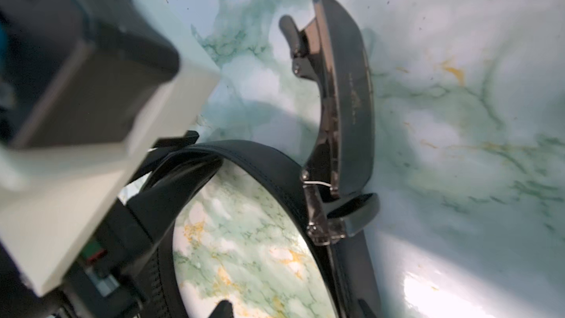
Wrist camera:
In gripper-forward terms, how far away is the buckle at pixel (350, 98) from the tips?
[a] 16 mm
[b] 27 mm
[b] 27 mm

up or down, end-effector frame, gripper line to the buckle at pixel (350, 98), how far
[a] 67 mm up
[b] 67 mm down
[a] 67 mm up

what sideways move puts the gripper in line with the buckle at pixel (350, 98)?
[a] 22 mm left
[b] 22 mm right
[b] 22 mm right

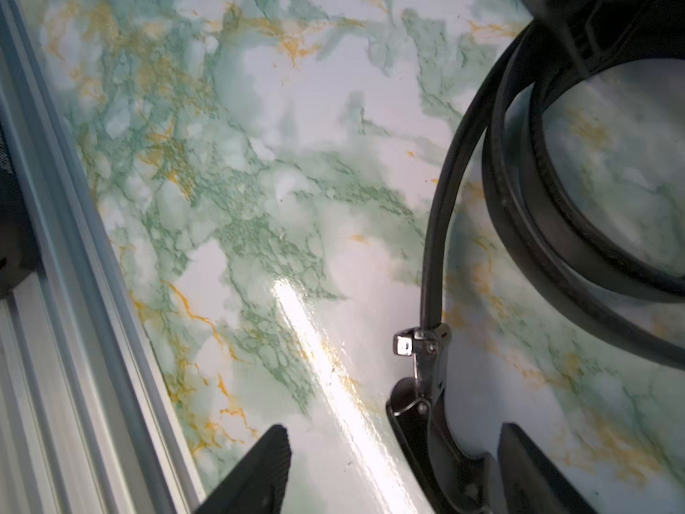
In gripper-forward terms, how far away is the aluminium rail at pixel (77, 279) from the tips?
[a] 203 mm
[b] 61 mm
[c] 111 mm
[c] 111 mm

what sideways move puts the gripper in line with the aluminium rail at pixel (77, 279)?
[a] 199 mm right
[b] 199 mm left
[b] 199 mm left

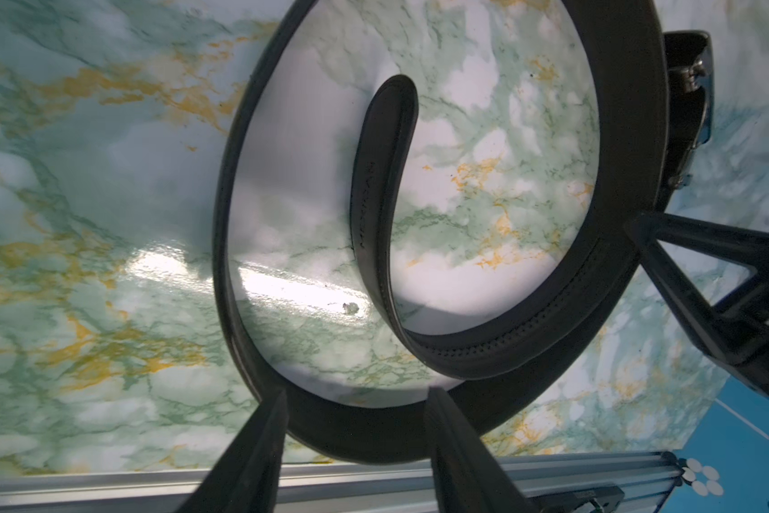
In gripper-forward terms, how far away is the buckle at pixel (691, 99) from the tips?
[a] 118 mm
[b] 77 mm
[a] 118 mm

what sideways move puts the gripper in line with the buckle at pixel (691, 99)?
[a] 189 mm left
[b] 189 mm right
[b] 189 mm right

